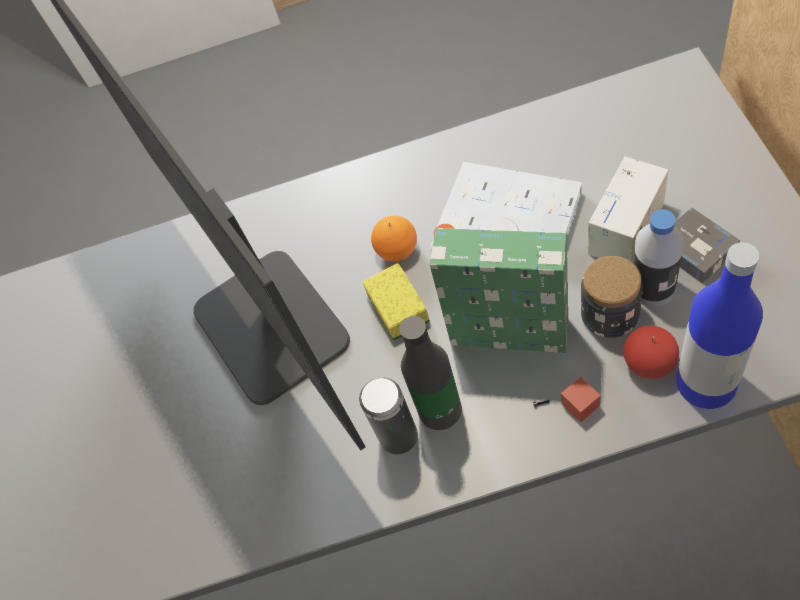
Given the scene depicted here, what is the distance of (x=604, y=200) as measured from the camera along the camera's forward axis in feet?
3.993

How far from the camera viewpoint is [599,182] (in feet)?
4.369

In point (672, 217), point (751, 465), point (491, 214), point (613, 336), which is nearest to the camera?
point (672, 217)

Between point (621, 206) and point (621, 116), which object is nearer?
point (621, 206)

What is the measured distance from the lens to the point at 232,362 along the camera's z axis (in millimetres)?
1270

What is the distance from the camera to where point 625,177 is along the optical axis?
1.231 m

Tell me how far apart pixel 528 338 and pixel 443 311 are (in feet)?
0.406

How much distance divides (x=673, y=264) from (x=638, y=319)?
0.337ft

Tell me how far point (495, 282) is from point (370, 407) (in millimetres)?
214

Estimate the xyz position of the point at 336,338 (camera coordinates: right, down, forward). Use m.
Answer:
(-0.091, 0.055, 1.260)

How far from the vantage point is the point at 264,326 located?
4.239 feet

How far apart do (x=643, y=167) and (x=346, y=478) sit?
1.951ft

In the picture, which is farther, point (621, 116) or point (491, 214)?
point (621, 116)

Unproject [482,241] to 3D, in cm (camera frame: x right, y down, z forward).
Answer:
(10.0, -7.1, 106.0)

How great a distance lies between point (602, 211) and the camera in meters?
1.208

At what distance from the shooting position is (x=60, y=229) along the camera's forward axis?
2.419m

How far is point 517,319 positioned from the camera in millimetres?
1138

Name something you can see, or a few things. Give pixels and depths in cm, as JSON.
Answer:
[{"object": "box", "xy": [502, 288], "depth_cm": 107.7}, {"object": "bottle", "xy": [429, 377], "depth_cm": 104.6}]
